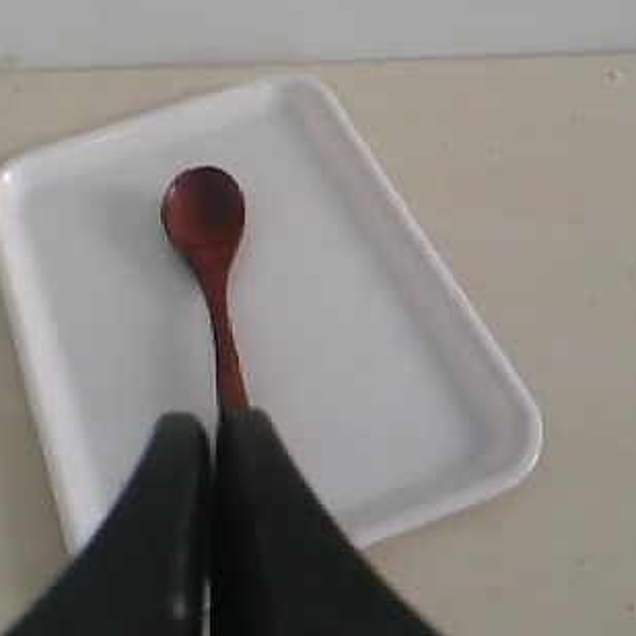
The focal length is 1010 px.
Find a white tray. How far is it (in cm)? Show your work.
Position in the image: (402, 412)
Edge pixels: (28, 387), (450, 276)
Size in the image = √((450 − 28)² + (387 − 276)²) = 436 px
Actual size ≈ 20.3 cm
Distance from the camera = focal length × actual size ÷ size in the image = 1010 × 20.3 ÷ 436 = 47.0 cm
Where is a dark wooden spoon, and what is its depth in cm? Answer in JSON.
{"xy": [202, 200], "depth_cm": 51.7}
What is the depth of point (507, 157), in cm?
53.8
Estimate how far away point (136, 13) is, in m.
0.570
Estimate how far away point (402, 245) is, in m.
0.499
